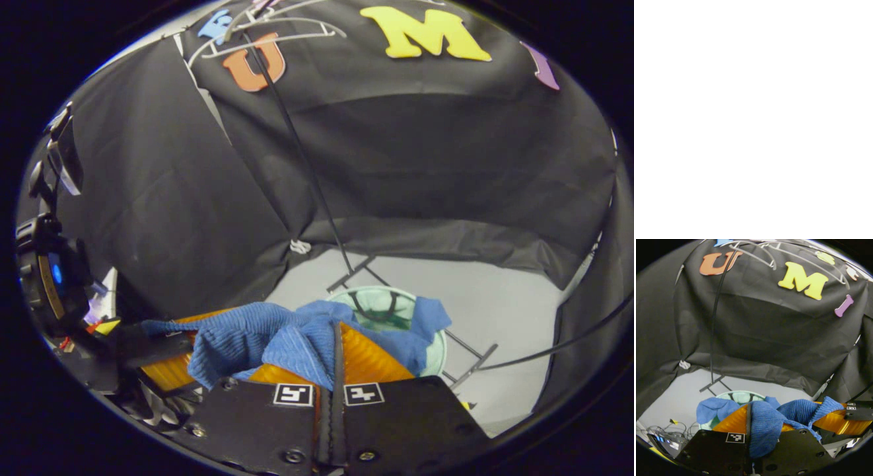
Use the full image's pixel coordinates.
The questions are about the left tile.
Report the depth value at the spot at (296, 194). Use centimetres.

106.3 centimeters

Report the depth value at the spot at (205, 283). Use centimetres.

112.0 centimeters

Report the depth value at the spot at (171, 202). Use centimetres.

88.4 centimeters

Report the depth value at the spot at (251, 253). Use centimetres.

118.7 centimeters

